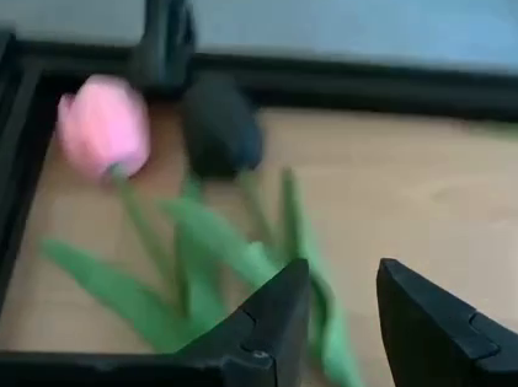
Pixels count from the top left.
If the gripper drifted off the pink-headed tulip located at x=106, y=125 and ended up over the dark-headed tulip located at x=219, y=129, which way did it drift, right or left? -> Right
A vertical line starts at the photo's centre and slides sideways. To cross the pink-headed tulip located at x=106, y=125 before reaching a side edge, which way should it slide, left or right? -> Left
